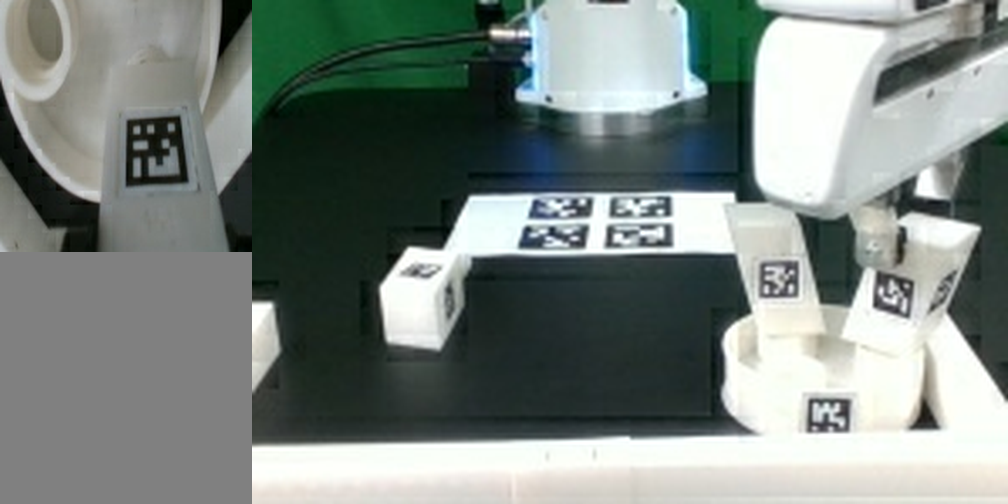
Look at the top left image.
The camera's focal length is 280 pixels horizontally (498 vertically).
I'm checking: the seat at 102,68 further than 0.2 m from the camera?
no
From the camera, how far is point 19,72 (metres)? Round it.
0.13 m
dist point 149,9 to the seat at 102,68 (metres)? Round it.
0.03 m
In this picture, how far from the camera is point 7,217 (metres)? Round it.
0.15 m
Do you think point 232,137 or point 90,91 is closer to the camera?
point 232,137
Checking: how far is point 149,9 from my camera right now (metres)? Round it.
0.14 m
